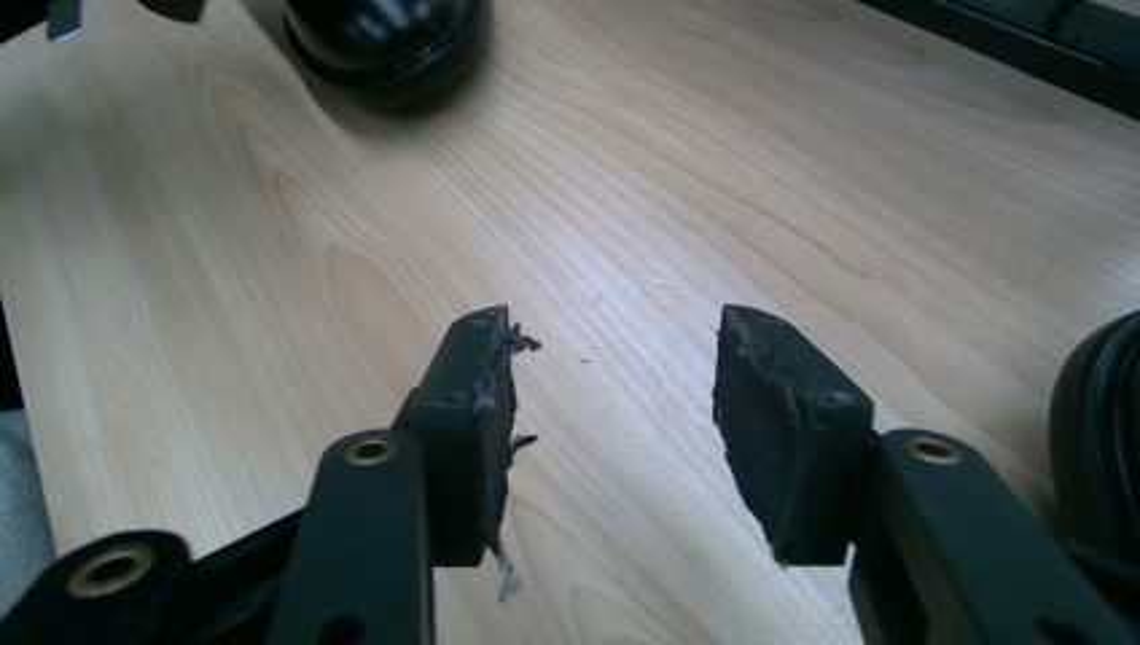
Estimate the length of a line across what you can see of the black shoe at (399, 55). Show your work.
Real size ~ 8.0 cm
Edges: (299, 55), (477, 55)
Size in pixels = 477 - 299 = 178 px
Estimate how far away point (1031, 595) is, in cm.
4.9
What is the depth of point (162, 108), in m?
0.303
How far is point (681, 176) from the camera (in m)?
0.218
